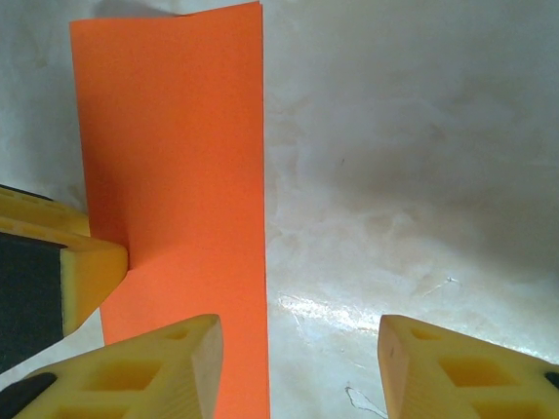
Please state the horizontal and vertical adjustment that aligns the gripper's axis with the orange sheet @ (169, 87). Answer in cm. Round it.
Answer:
left by 5 cm, up by 4 cm
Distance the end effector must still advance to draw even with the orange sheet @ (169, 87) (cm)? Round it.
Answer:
~9 cm
